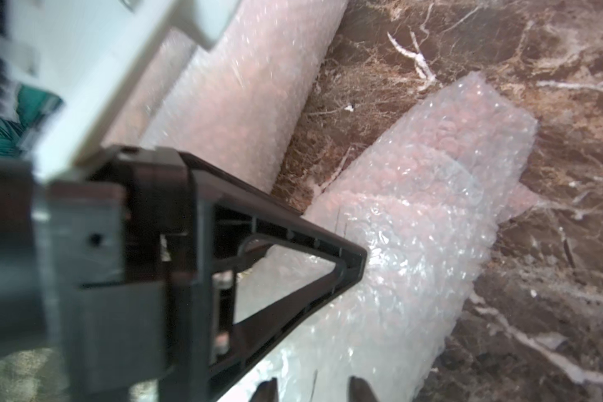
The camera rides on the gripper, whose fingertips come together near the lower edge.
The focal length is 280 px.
What does the arm have to do, in the gripper's frame, to bring its fingertips to the bubble wrap at x=280, y=43?
[1] right 2.5 cm, up 11.6 cm, forward 20.9 cm
[2] left 2.5 cm, down 11.6 cm, forward 20.9 cm
[3] right 2.5 cm, down 11.6 cm, forward 20.9 cm
[4] left 2.5 cm, up 11.6 cm, forward 20.9 cm
-> 4
